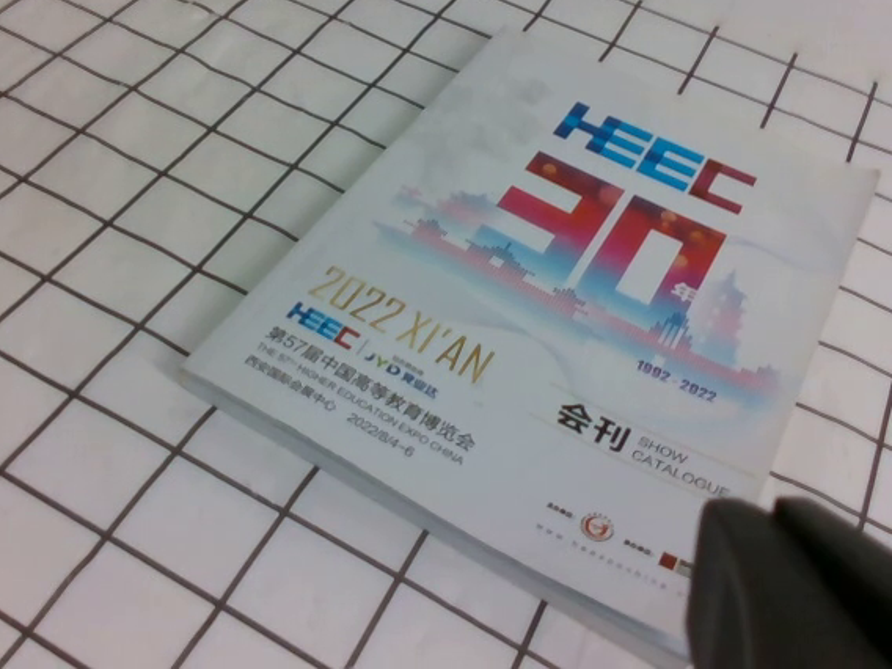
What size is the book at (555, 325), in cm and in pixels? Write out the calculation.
True span ≈ 21.5 cm
Edge pixels: (320, 222), (783, 425)
Span in the image = √((783 - 320)² + (425 - 222)²) = 506 px
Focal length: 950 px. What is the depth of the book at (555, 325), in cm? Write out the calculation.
Distance = focal length × true span / span in the image = 950 × 21.5 / 506 = 40.4 cm
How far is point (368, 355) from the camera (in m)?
0.392
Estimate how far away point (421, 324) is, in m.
0.405
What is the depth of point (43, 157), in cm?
46.0
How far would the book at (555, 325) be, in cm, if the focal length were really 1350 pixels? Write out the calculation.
Distance = focal length × true span / span in the image = 1350 × 21.5 / 506 = 57.4 cm
